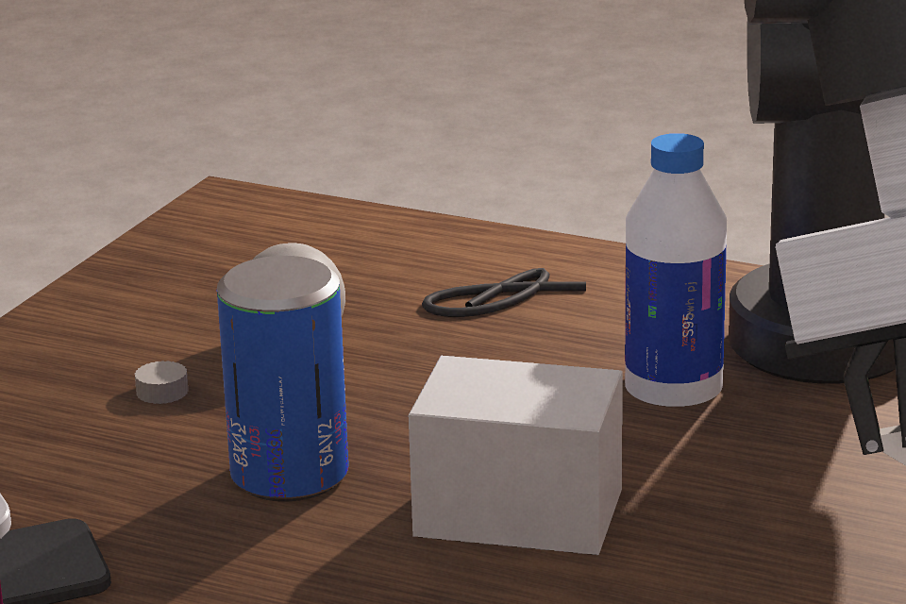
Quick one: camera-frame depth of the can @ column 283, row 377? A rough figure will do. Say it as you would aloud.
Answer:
One hundred twenty-seven centimetres
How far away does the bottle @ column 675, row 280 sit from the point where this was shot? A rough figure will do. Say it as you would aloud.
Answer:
One hundred thirty-seven centimetres
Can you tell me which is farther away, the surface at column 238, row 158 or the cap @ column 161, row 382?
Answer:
The surface at column 238, row 158
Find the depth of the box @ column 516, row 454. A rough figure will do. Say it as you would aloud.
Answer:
One hundred twenty-four centimetres
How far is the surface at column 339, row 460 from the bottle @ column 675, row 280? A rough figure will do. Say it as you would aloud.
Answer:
Twenty-two centimetres
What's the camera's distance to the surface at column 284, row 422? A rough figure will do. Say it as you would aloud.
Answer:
One hundred twenty-nine centimetres
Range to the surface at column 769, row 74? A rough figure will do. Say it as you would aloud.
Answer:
One hundred thirty-five centimetres
